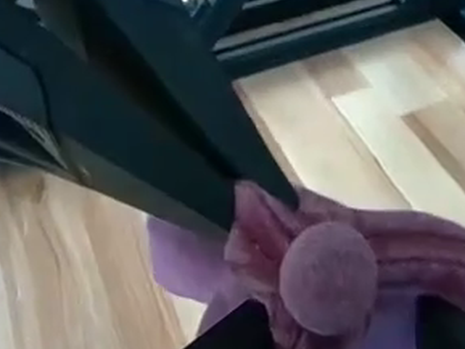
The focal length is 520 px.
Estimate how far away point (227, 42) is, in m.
0.41
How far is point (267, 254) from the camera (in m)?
0.09
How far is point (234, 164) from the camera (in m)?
0.10
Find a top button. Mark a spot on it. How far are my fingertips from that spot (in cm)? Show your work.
Where the fingertips would meet: pixel (359, 323), depth ≈ 11.0 cm
Top button: pixel (327, 266), depth ≈ 9.1 cm
Ahead = object depth − fingertip depth = 9.1 − 11.0 = -1.9 cm
Right of the fingertips ≈ -0.7 cm
Down from the fingertips ≈ -1.3 cm
Distance = √(ahead² + right² + down²) = √((-1.9)² + (-0.7)² + (-1.3)²) = 2.4 cm
